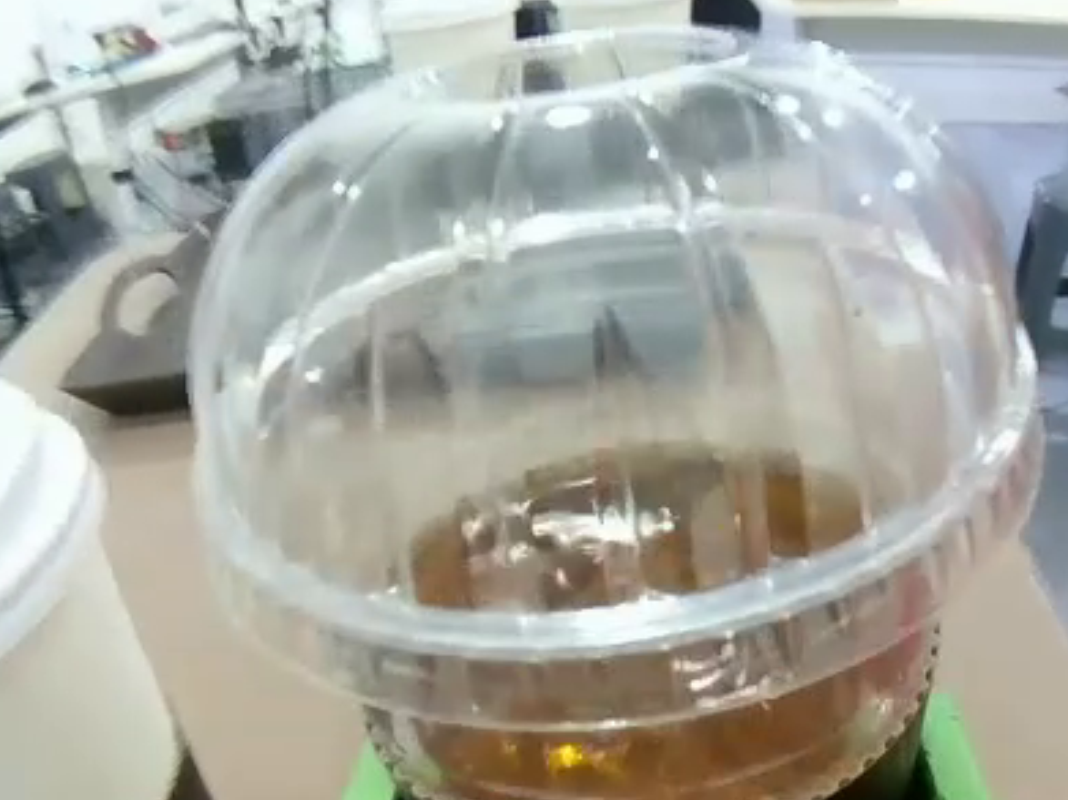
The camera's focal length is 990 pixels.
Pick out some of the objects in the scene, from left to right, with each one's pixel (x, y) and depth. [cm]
gray plastic stool: [53, 184]; 333.7 cm
brown cup carrier: [124, 372]; 48.0 cm

